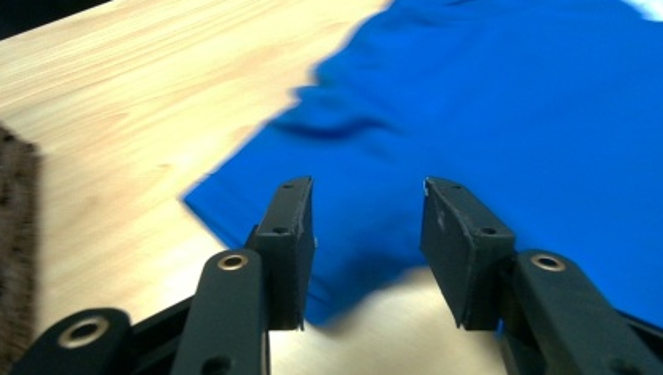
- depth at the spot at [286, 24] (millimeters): 256
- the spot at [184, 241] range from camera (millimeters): 164
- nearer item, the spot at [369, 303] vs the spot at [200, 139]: spot at [369, 303]
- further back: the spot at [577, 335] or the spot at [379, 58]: spot at [379, 58]
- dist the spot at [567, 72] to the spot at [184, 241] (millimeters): 219
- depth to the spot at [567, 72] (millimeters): 187
